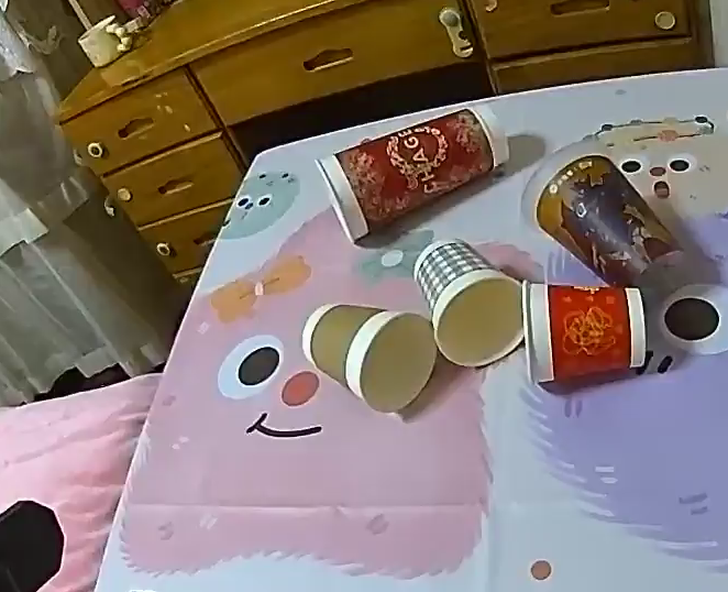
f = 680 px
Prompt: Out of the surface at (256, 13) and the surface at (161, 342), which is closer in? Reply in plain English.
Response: Checking the surface at (256, 13) against the surface at (161, 342), the one with less depth is the surface at (256, 13).

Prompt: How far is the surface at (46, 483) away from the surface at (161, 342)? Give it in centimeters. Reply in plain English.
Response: The segment joining the surface at (46, 483) and the surface at (161, 342) has a length of 88.1 cm.

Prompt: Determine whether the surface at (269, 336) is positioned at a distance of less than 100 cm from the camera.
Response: Yep

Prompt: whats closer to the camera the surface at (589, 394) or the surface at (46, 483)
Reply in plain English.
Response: Between the surface at (589, 394) and the surface at (46, 483), the one more in the foreground is the surface at (589, 394).

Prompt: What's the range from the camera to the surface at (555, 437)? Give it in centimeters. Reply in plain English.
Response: The distance between the lens and the surface at (555, 437) is 43.4 cm.

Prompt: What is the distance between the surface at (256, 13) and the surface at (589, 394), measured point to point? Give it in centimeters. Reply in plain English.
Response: The surface at (589, 394) lies at a distance from the surface at (256, 13) of about 102.9 cm.

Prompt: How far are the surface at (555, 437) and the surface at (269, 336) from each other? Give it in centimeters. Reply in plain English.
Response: Taking depth into account, the surface at (555, 437) and the surface at (269, 336) are 29.0 cm apart.

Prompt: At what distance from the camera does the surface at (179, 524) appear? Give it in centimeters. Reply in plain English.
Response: In camera coordinates, the surface at (179, 524) has a depth of 51.2 cm.

